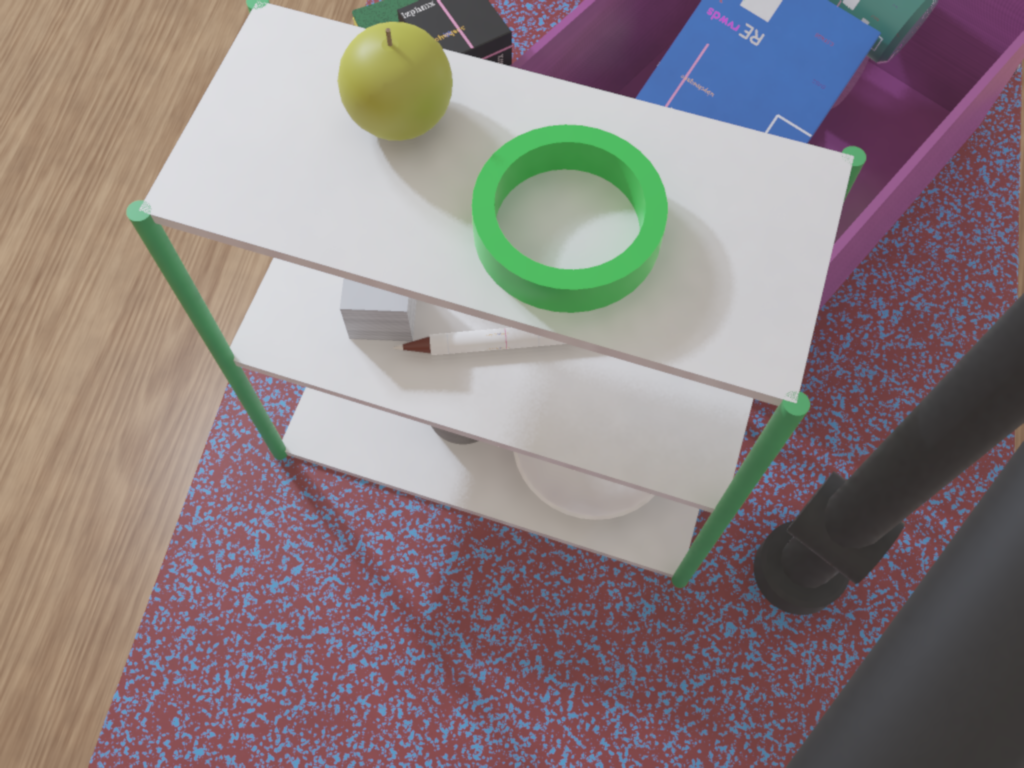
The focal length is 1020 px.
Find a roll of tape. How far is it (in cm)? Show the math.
Pixel: (582, 157)
Edge pixels: (472, 218), (666, 218)
Size in the image = 666 − 472 = 194 px
Physical size ≈ 9.7 cm
Depth = focal length × physical size ÷ size in the image = 1020 × 9.7 ÷ 194 = 51.0 cm
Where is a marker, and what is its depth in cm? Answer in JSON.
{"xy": [476, 341], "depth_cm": 69.5}
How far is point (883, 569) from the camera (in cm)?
83.7
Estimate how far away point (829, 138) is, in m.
1.009
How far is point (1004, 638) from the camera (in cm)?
22.2
